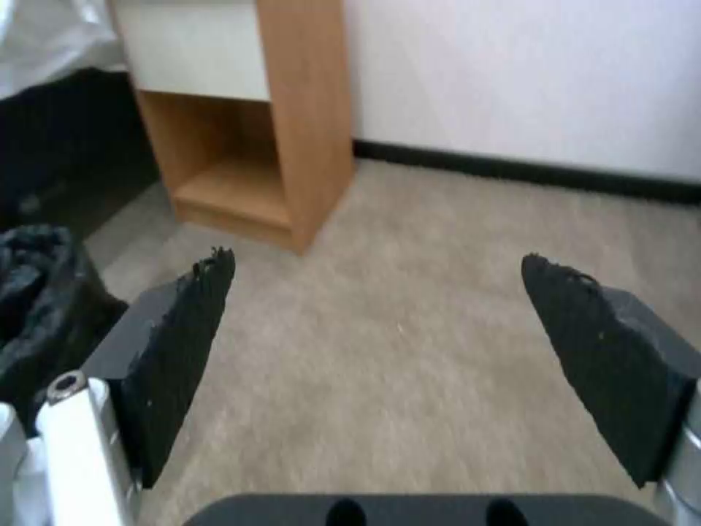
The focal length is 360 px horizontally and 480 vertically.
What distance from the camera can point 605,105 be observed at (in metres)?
0.782

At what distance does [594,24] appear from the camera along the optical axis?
2.370 ft

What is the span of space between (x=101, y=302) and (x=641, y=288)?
89.0cm

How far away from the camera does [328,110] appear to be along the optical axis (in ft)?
2.812

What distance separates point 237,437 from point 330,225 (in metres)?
0.457

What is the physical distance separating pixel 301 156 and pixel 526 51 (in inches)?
21.05

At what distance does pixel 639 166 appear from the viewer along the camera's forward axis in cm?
81.1

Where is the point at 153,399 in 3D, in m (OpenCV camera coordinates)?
(-0.044, 0.023, 0.078)

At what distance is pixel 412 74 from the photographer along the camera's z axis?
3.031ft

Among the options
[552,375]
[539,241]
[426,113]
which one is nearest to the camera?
[552,375]

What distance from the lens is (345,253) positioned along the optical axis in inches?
32.33

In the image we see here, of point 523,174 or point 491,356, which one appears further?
point 523,174

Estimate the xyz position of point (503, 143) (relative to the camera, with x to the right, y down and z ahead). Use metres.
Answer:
(0.391, -0.234, 0.913)

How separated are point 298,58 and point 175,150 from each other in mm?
429

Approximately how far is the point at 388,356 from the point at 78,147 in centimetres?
80.5

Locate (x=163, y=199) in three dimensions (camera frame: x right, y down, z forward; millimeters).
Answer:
(-570, -147, 1064)

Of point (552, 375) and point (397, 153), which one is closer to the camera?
point (552, 375)

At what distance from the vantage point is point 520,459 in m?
0.501

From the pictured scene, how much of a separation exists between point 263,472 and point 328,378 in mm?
153

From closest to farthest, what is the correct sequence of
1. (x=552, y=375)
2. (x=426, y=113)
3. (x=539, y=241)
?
(x=552, y=375) < (x=539, y=241) < (x=426, y=113)

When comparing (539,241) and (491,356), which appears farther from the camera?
(539,241)

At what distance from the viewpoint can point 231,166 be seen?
1.001m

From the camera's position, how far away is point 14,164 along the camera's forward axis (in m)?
0.720
